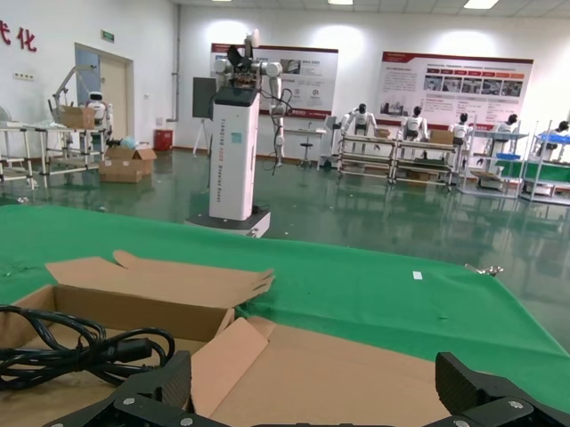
- Is it point (493, 358) or point (191, 153) that's closer to the camera?
= point (493, 358)
- Estimate the distance from the camera to point (510, 221). (in meters) Leave out the unit.
= 4.17
- Which one is deeper in the image, point (40, 407) or point (333, 129)?
= point (333, 129)
- Based on this photo, what's the distance between point (493, 358) and point (40, 407), in meters? Leave out the unit.
= 0.53
- quick q: point (304, 93) under 2.7 m from the cam?
= No
